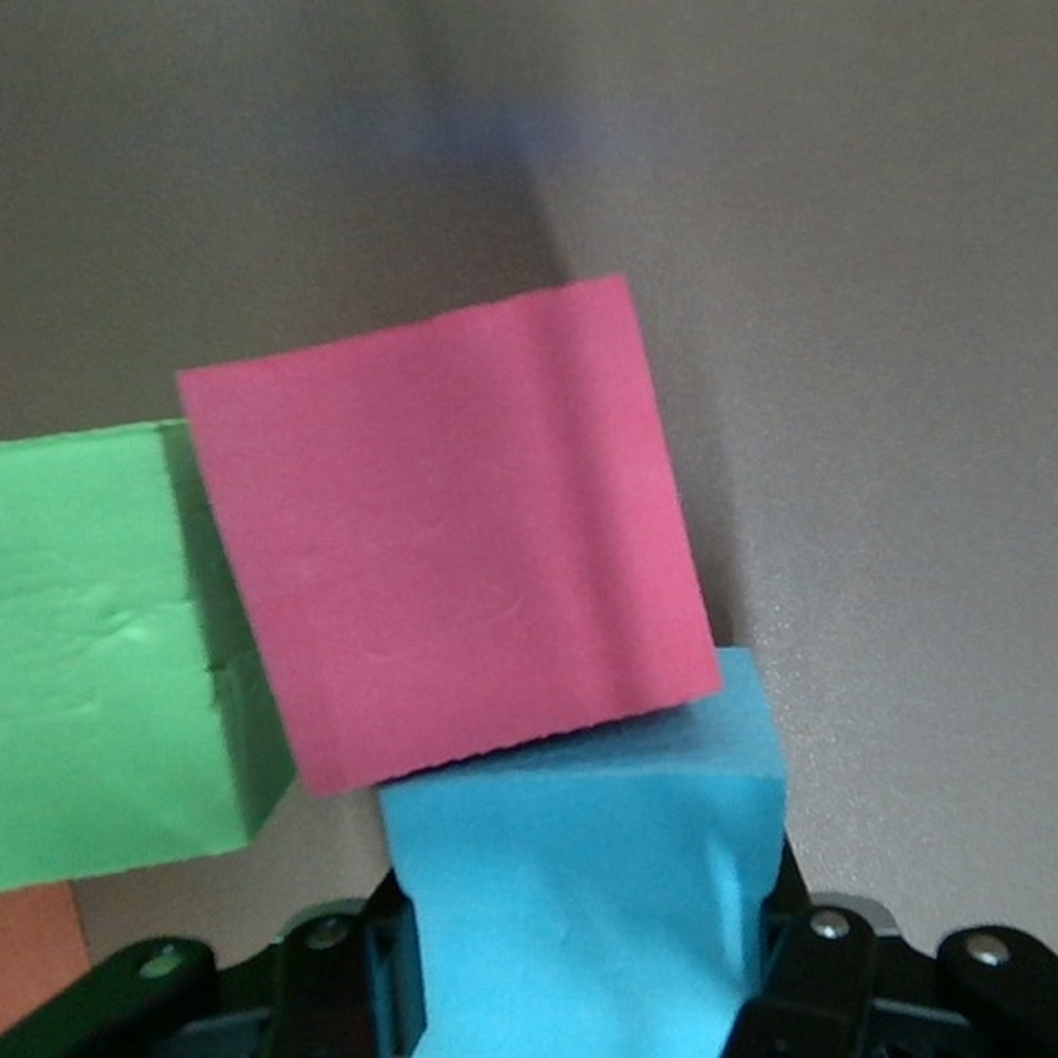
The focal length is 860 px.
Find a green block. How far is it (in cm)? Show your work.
Location: (82, 664)
Edge pixels: (67, 435), (127, 869)
Size in the image = sqrt((127 - 67)^2 + (869 - 435)^2) = 438 px
True size: about 5.5 cm
Distance = focal length * true size / size in the image = 860 * 5.5 / 438 = 10.8 cm
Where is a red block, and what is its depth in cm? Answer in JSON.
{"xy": [446, 563], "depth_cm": 10.7}
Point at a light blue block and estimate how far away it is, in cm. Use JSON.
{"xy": [591, 884], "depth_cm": 11.9}
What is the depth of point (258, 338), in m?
0.159
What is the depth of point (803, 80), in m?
0.168
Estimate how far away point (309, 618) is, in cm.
10.5
